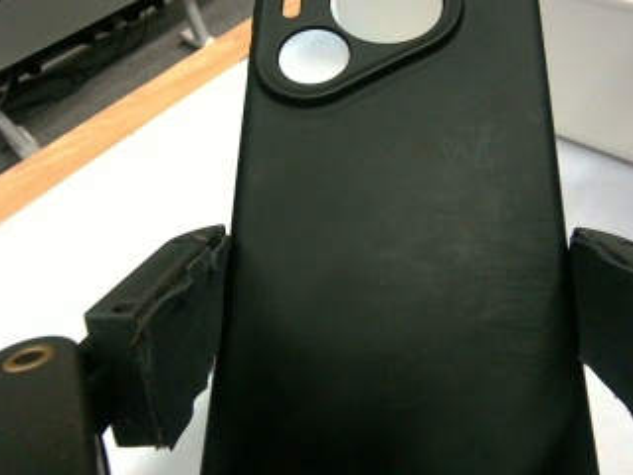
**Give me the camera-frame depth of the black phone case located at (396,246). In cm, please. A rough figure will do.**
9 centimeters from the camera.

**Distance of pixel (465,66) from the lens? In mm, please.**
Its depth is about 97 millimeters.

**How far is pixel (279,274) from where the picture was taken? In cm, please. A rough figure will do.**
The camera is 9 centimeters from pixel (279,274).

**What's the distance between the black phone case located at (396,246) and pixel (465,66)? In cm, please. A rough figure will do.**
My estimate is 5 centimeters.

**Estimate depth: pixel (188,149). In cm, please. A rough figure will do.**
The depth is 34 centimeters.

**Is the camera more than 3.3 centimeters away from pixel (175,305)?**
yes

